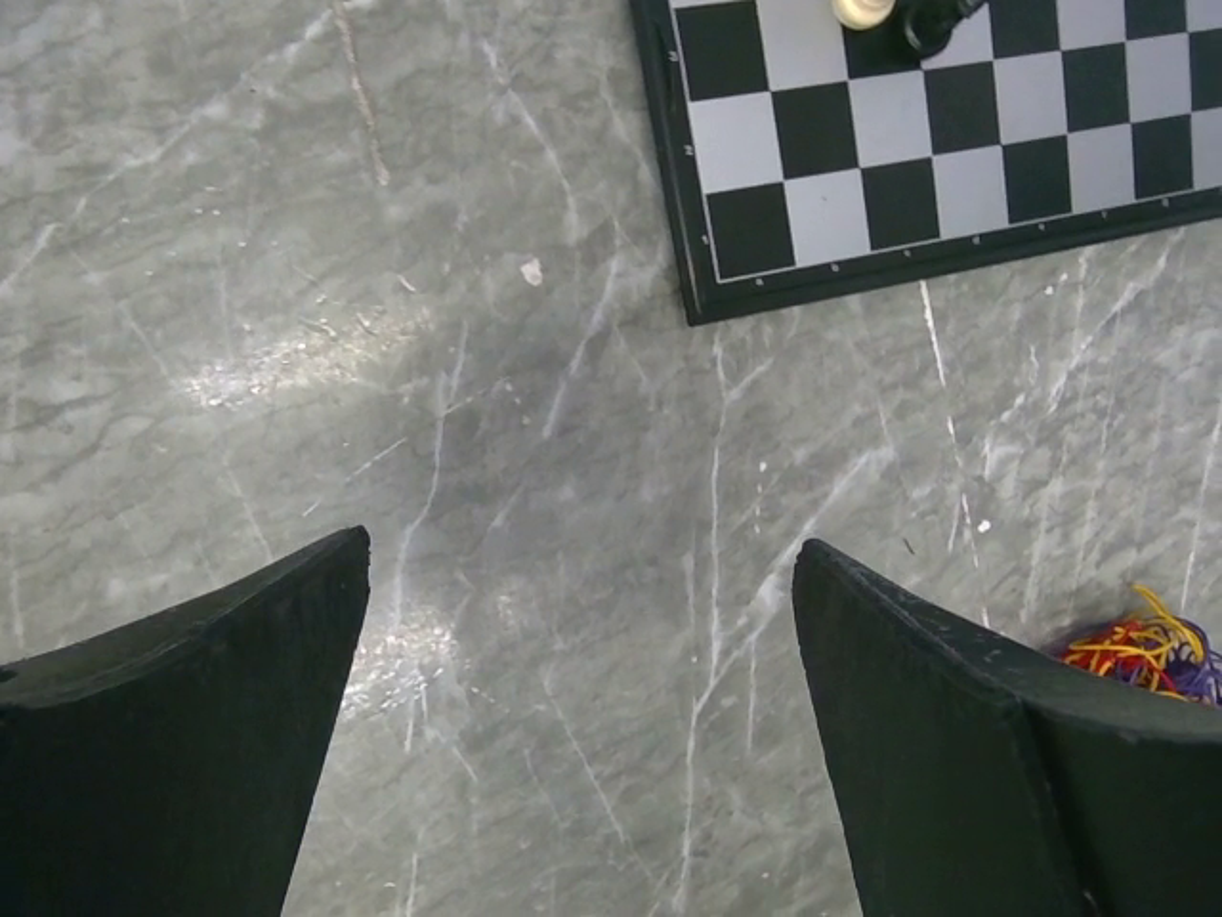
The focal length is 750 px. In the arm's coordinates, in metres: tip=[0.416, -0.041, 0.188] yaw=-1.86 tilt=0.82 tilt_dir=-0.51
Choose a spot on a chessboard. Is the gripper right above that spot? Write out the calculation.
Chessboard: pixel (837, 163)
Where the gripper would land: (503, 471)
Offset right in the picture ≈ 0.137 m
Offset up in the picture ≈ 0.132 m
Picture right, in the arm's axes = (cos(yaw), sin(yaw)) = (cos(-1.86), sin(-1.86)) = (-0.285, -0.958)
Picture up, in the arm's axes = (-sin(yaw), cos(yaw)) = (0.958, -0.285)
Move = offset right × picture right + offset up × picture up = 0.137 × (-0.285, -0.958) + 0.132 × (0.958, -0.285) = (0.087, -0.169) m
Target = tip + move = (0.416, -0.041) + (0.087, -0.169) = (0.503, -0.210) m
Distance to move = √(0.087² + (-0.169)²) = 0.190 m
Lined up (within 0.02 m)? 0.190 ≥ 0.02, so no
